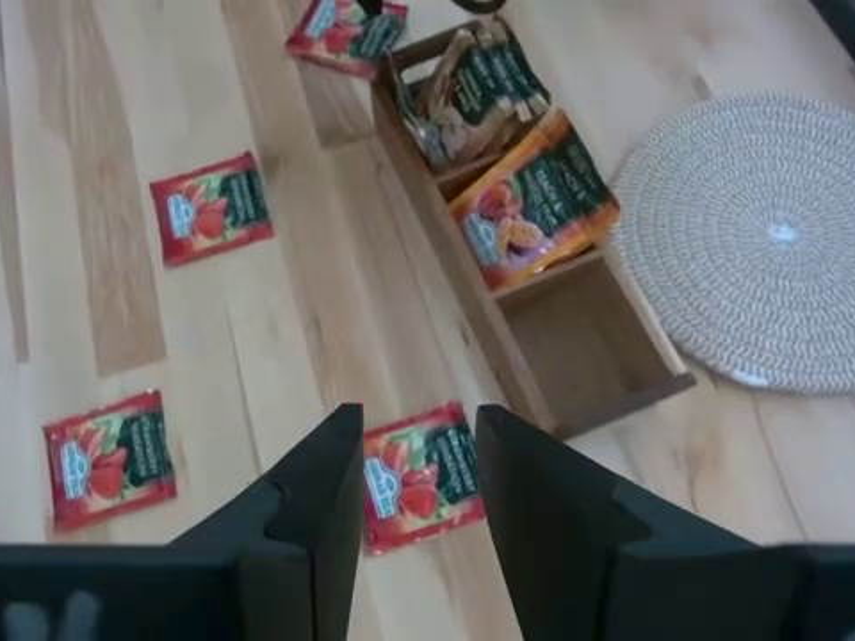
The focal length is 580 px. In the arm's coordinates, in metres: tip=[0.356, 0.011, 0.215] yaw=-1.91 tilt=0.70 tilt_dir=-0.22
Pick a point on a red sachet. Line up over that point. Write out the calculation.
Red sachet: pixel (421, 462)
Spot straight below the gripper: (420, 490)
Gap right in the image ≈ 0.001 m
Gap up in the image ≈ 0.015 m
Image right, in the arm's axes = (cos(yaw), sin(yaw)) = (cos(-1.91), sin(-1.91)) = (-0.333, -0.943)
Image up, in the arm's axes = (-sin(yaw), cos(yaw)) = (0.943, -0.333)
Move = gap right × image right + gap up × image up = 0.001 × (-0.333, -0.943) + 0.015 × (0.943, -0.333) = (0.014, -0.006) m
New position = tip + move = (0.356, 0.011) + (0.014, -0.006) = (0.370, 0.005) m
Distance to move = √(0.014² + (-0.006)²) = 0.015 m
Lined up before moving (within 0.02 m)? 0.015 < 0.02, so yes
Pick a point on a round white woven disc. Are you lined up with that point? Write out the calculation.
Round white woven disc: pixel (773, 234)
Spot straight below the gripper: (420, 490)
Gap right in the image ≈ 0.214 m
Gap up in the image ≈ 0.148 m
Image right, in the arm's axes = (cos(yaw), sin(yaw)) = (cos(-1.91), sin(-1.91)) = (-0.333, -0.943)
Image up, in the arm's axes = (-sin(yaw), cos(yaw)) = (0.943, -0.333)
Move = gap right × image right + gap up × image up = 0.214 × (-0.333, -0.943) + 0.148 × (0.943, -0.333) = (0.068, -0.251) m
New position = tip + move = (0.356, 0.011) + (0.068, -0.251) = (0.424, -0.240) m
Distance to move = √(0.068² + (-0.251)²) = 0.260 m
Lined up (within 0.02 m)? 0.260 ≥ 0.02, so no
